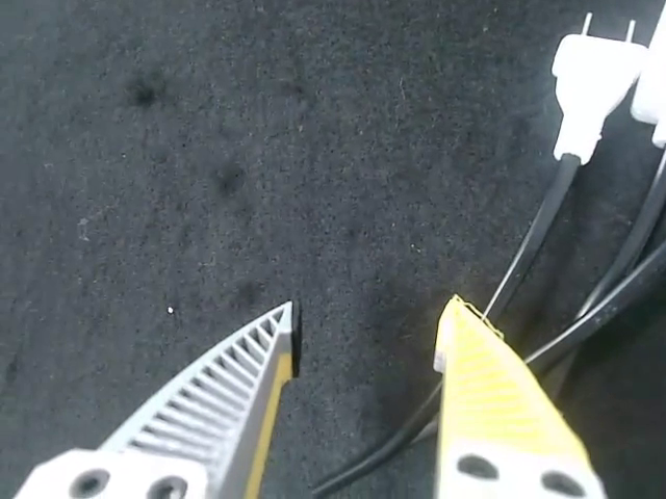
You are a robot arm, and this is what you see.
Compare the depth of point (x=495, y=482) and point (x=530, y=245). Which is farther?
Point (x=530, y=245)
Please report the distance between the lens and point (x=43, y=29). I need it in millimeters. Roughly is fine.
232 millimeters
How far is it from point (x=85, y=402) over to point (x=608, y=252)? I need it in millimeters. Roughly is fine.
181 millimeters
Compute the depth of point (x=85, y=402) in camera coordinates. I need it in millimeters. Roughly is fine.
174 millimeters
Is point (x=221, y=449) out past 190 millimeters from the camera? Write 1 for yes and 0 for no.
0
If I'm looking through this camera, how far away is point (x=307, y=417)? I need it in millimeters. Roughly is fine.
149 millimeters
